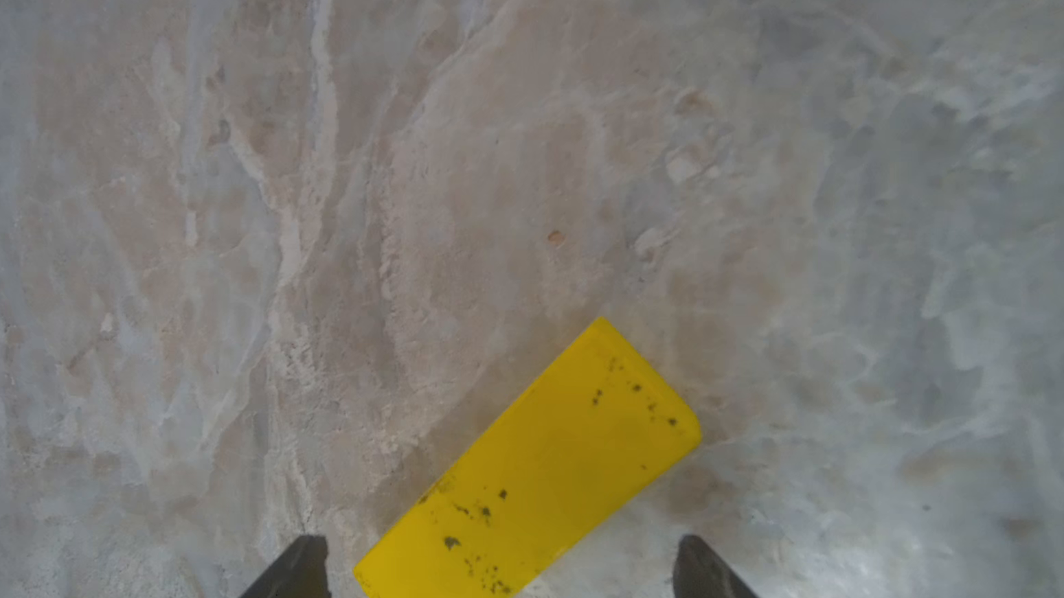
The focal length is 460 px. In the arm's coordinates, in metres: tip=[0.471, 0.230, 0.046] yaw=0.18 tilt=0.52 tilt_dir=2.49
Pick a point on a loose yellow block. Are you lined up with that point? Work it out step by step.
Loose yellow block: pixel (526, 488)
Spot straight below the gripper: (515, 524)
Offset right in the picture ≈ 0.002 m
Offset up in the picture ≈ 0.009 m
Picture right, in the arm's axes = (cos(yaw), sin(yaw)) = (cos(0.18), sin(0.18)) = (0.984, 0.179)
Picture up, in the arm's axes = (-sin(yaw), cos(yaw)) = (-0.179, 0.984)
Move = offset right · picture right + offset up · picture up = 0.002 · (0.984, 0.179) + 0.009 · (-0.179, 0.984) = (0.000, 0.009) m
New position = tip + move = (0.471, 0.230) + (0.000, 0.009) = (0.471, 0.239) m
Length of the move = √(0.000² + 0.009²) = 0.009 m
Lined up (within 0.02 m)? 0.009 < 0.02, so yes
